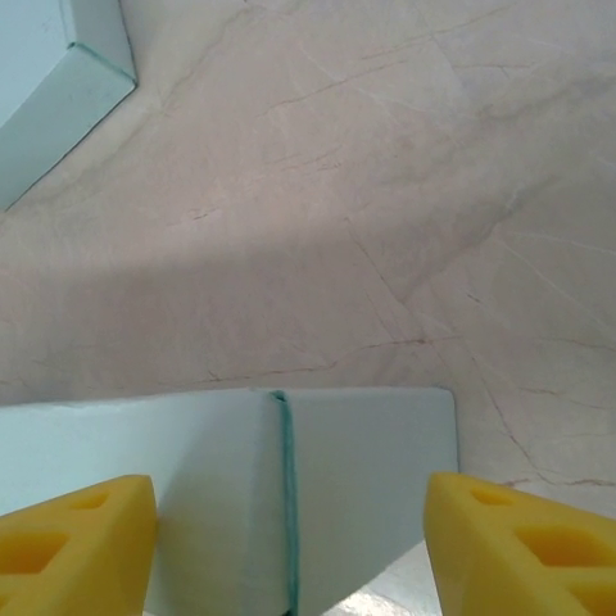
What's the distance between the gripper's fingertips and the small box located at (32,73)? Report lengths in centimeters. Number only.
28.0

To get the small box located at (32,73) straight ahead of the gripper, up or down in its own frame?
up

